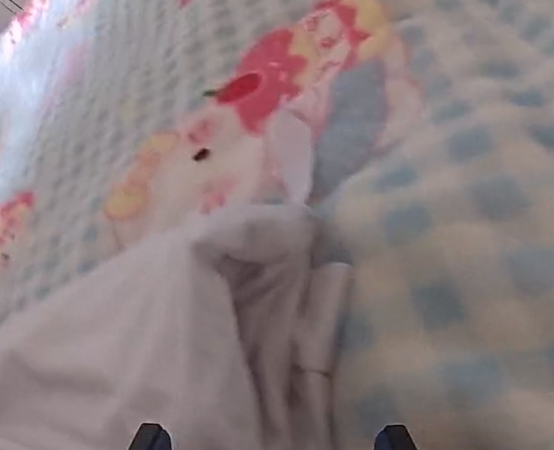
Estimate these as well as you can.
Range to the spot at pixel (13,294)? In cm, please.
Depth: 37.1 cm.
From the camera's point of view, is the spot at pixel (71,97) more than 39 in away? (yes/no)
no
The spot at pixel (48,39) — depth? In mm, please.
878 mm or so.
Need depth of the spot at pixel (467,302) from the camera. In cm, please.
Its depth is about 13.5 cm.
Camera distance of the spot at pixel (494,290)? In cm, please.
Somewhere near 13.1 cm.
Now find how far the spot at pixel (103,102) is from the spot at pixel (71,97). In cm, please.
Around 13.2 cm.
